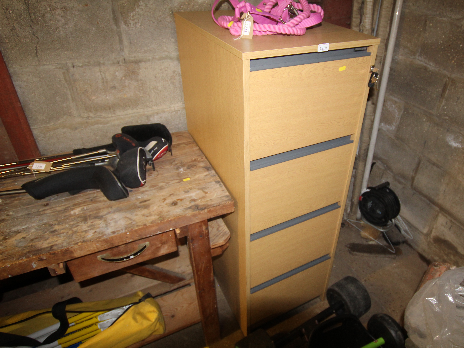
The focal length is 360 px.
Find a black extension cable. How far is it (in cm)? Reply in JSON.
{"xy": [379, 205], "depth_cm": 215.8}
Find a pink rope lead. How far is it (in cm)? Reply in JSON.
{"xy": [272, 14], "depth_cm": 128.8}
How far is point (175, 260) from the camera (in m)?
1.865
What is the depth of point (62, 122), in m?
1.553
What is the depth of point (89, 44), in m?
1.463
